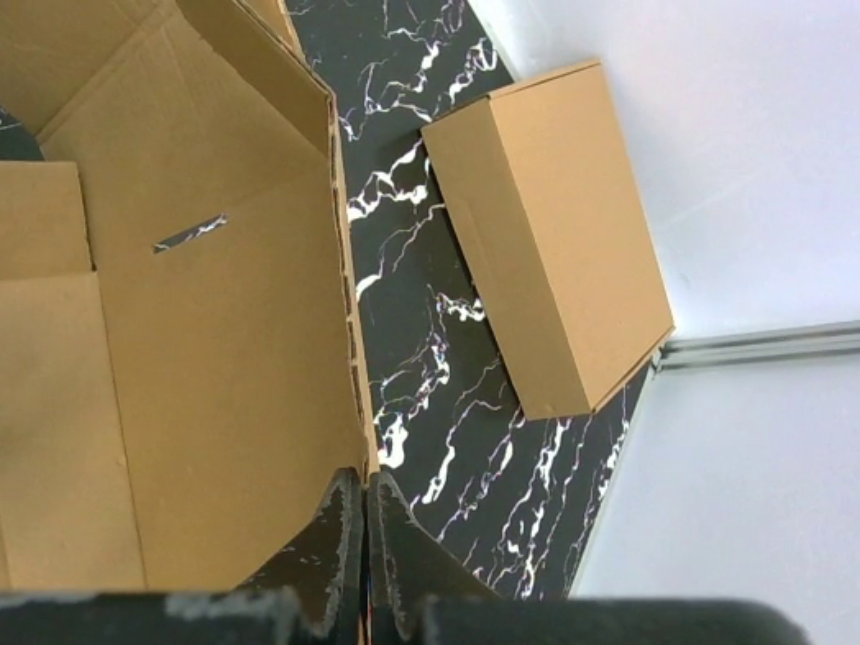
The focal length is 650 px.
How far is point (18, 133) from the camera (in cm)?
31.2
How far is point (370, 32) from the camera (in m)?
0.47
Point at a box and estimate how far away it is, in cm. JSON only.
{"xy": [530, 160], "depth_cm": 48.2}
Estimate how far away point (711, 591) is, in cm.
57.3
